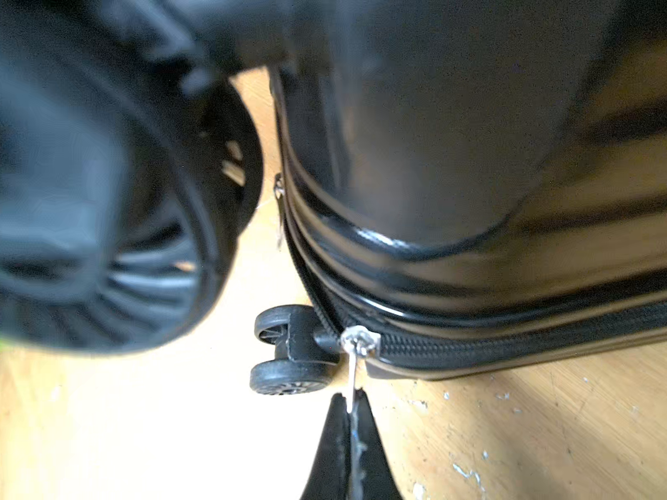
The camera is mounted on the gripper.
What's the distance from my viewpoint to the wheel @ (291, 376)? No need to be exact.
15 centimetres.
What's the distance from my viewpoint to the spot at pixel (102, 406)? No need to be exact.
22 centimetres.
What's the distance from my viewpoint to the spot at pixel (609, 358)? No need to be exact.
17 centimetres.
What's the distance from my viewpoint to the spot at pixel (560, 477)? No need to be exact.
15 centimetres.
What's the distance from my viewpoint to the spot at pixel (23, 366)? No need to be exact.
25 centimetres.
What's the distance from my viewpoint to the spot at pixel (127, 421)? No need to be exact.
21 centimetres.
